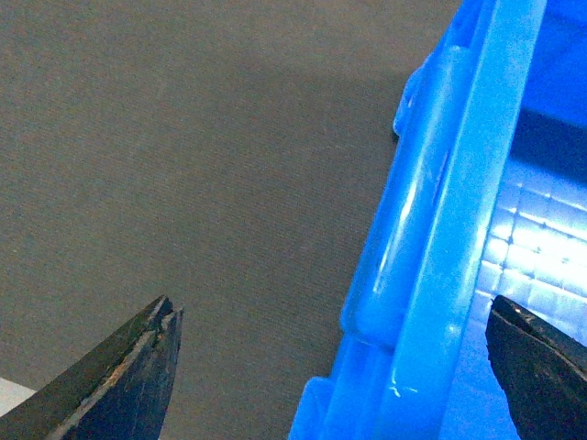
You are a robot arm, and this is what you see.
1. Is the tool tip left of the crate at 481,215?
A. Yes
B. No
A
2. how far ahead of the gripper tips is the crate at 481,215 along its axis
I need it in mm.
7 mm.
